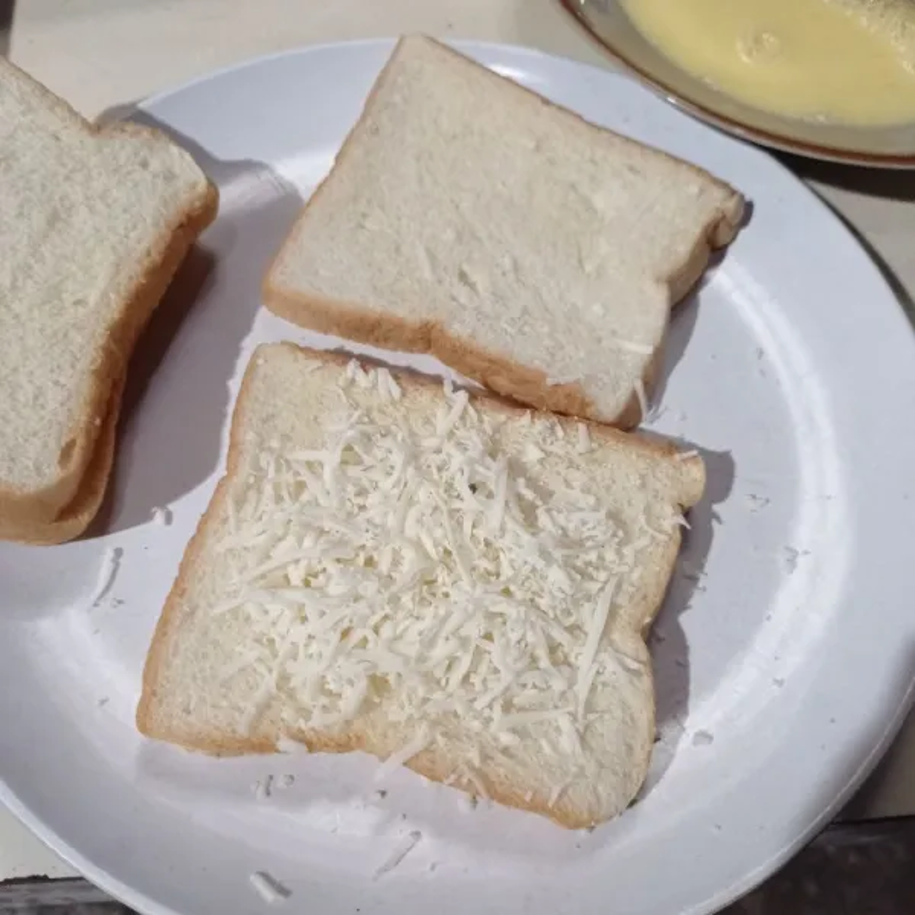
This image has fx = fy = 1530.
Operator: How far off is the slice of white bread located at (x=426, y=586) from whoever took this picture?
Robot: About 34.1 cm
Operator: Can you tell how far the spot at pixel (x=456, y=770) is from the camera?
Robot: About 33.8 cm
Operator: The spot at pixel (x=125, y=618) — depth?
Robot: About 36.5 cm
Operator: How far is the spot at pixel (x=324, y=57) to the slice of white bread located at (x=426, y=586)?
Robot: About 15.7 cm
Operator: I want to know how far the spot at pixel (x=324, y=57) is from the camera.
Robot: About 41.2 cm
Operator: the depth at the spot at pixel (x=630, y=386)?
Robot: About 36.8 cm
